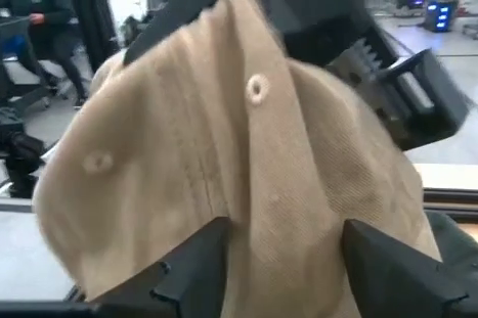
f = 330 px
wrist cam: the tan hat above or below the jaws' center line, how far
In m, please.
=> up by 0.034 metres
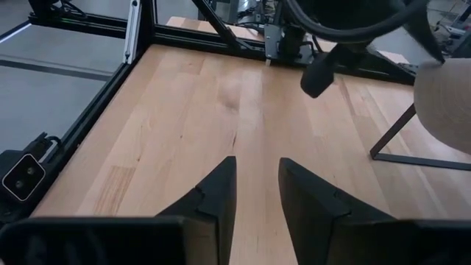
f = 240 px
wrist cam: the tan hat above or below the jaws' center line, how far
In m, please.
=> up by 0.012 metres
